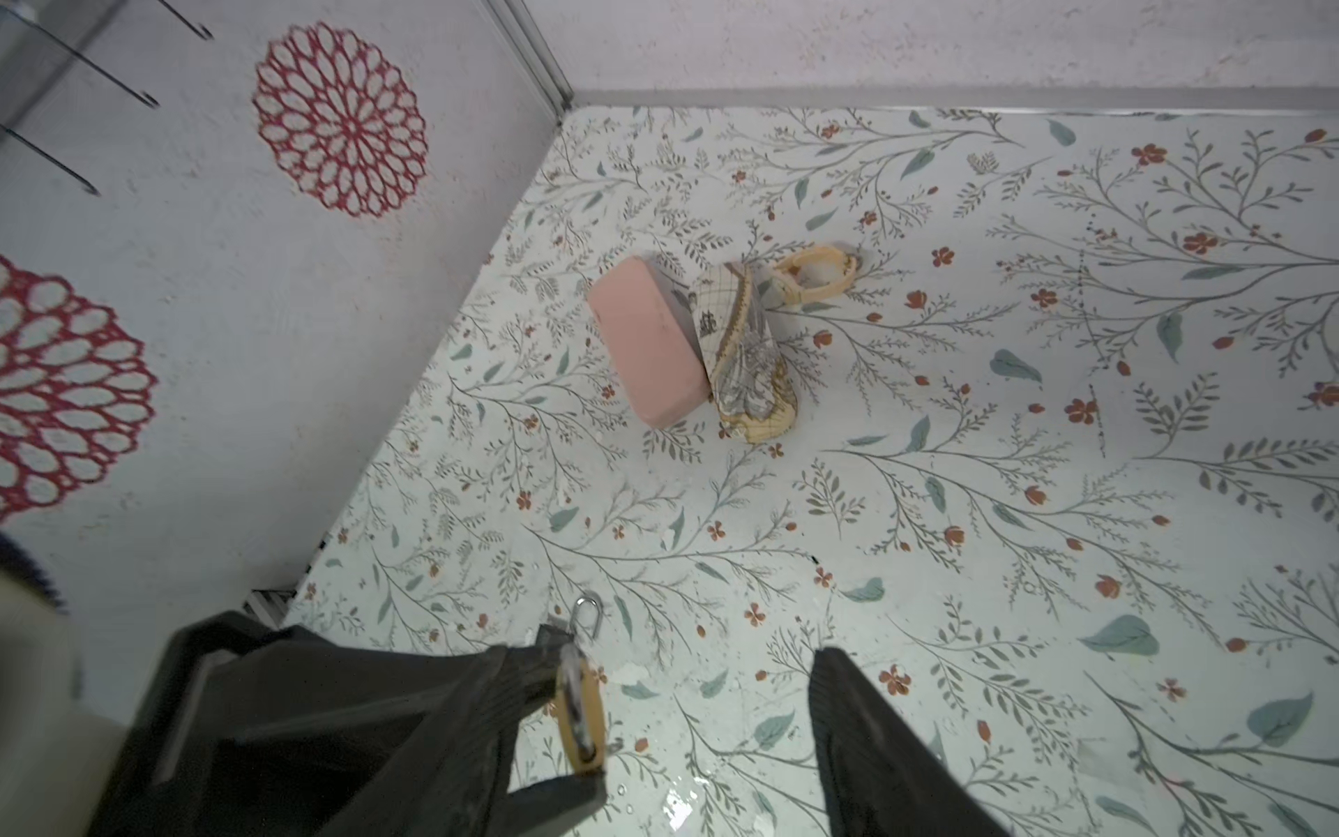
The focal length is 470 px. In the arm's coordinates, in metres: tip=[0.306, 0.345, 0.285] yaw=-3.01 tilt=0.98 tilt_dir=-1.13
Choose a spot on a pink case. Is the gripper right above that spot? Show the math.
Pink case: at (653, 356)
Spot straight below the gripper: (827, 655)
Offset right in the picture ~ -0.109 m
Offset up in the picture ~ 0.221 m
Picture right, in the arm's axes = (cos(yaw), sin(yaw)) = (cos(-3.01), sin(-3.01)) = (-0.991, -0.131)
Picture up, in the arm's axes = (-sin(yaw), cos(yaw)) = (0.131, -0.991)
Move = offset right * picture right + offset up * picture up = -0.109 * (-0.991, -0.131) + 0.221 * (0.131, -0.991) = (0.137, -0.205) m
Target = tip + move = (0.306, 0.345) + (0.137, -0.205) = (0.443, 0.140) m
Length of the move = sqrt(0.137**2 + (-0.205)**2) = 0.247 m
Lined up (within 0.02 m)? 0.247 >= 0.02, so no
